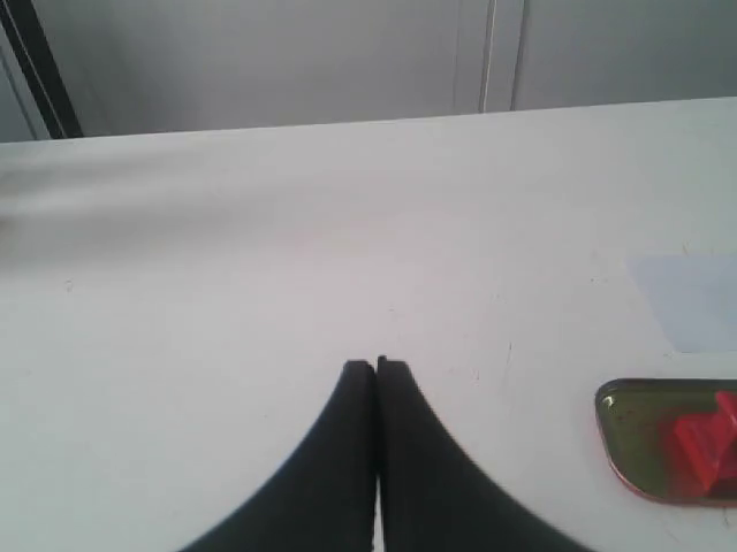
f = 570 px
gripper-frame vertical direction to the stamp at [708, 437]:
down
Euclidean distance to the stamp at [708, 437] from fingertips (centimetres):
30.0
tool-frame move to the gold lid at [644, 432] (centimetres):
17.0 to the right, 15.8 down and 19.1 forward
